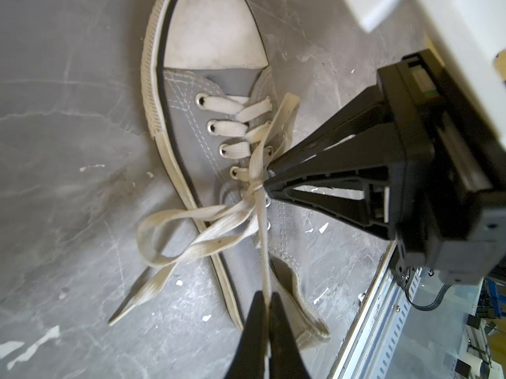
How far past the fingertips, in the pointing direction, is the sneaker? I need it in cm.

7.1 cm.

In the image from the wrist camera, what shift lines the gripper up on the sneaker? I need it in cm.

2.7 cm to the left; 5.8 cm up.

